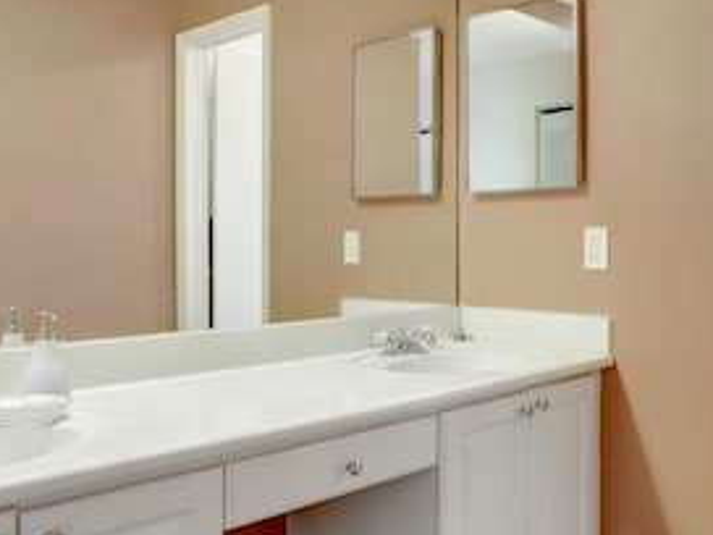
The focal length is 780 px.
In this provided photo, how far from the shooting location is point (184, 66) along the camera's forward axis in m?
1.94

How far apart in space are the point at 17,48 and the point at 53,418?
759 millimetres

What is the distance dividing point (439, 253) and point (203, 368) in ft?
2.90

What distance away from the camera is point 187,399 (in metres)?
1.70

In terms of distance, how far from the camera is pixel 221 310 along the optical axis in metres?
2.04

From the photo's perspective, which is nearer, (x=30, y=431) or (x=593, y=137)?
(x=30, y=431)

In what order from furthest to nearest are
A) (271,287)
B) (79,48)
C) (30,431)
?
1. (271,287)
2. (79,48)
3. (30,431)

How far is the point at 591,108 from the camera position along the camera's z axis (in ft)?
7.14

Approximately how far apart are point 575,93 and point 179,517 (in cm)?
155

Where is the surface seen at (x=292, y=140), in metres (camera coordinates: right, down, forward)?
(-0.17, -0.36, 2.22)

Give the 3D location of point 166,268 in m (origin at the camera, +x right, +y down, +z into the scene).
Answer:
(-0.44, 0.00, 1.93)

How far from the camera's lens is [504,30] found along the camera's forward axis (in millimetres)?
2374

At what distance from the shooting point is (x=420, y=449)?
168 cm

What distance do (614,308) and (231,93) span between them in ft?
3.89

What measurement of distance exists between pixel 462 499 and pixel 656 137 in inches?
42.2

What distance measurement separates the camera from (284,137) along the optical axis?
220 cm

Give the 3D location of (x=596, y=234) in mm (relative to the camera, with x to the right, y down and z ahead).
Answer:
(688, -94, 2162)

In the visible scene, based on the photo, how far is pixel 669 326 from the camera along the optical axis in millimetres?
2013

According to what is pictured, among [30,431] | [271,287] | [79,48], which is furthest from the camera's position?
[271,287]

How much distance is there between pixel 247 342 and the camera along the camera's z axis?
2.09 meters

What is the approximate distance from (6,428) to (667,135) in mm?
1658

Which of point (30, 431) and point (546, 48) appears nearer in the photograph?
point (30, 431)
